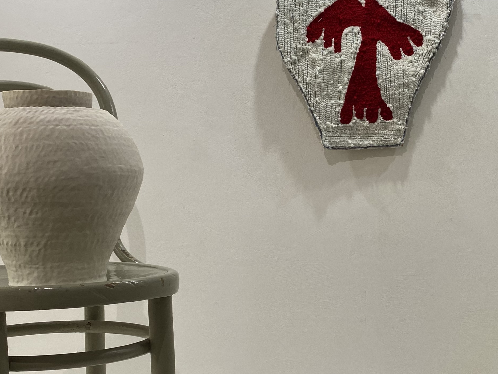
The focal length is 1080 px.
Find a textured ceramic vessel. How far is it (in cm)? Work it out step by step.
Position in the image: (52, 185)
Opposite edges: (41, 89), (64, 282)
Apparent span = √((64 - 41)² + (282 - 89)²) = 194 px
Physical span ≈ 28.3 cm
Depth = focal length × physical span / apparent span = 1080 × 28.3 / 194 = 157.5 cm
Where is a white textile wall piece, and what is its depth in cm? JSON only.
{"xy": [364, 31], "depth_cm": 218.1}
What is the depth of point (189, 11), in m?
2.200
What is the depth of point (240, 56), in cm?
220.8
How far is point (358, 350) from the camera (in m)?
2.260
